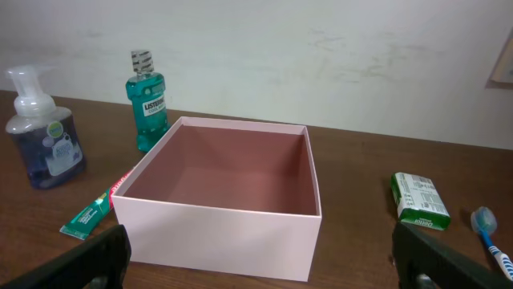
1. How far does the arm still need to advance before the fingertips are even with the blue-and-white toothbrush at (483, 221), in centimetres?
The blue-and-white toothbrush at (483, 221): 18.9 centimetres.
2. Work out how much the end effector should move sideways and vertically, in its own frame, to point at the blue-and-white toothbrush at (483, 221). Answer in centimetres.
The gripper should go 29.3 centimetres to the right and 15.6 centimetres down.
